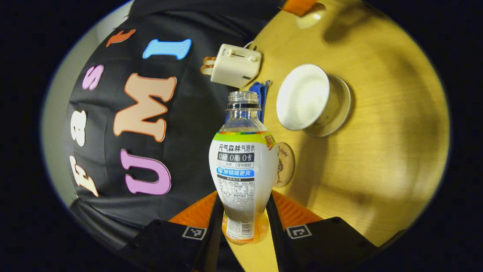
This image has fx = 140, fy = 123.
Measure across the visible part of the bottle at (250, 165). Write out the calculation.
Real size ~ 5.0 cm
Edges: (211, 172), (278, 161)
Apparent size = sqrt((278 - 211)**2 + (172 - 161)**2) = 68 px
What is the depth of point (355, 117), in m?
0.119
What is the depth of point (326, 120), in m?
0.144
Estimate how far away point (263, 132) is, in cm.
9.8
